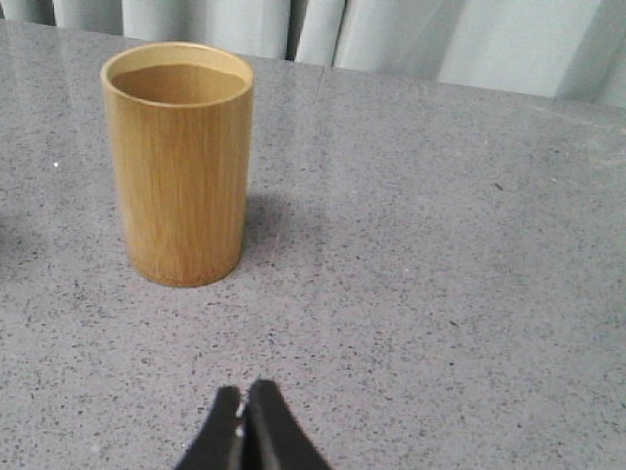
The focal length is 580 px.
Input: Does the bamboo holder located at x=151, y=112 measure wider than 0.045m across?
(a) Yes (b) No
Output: a
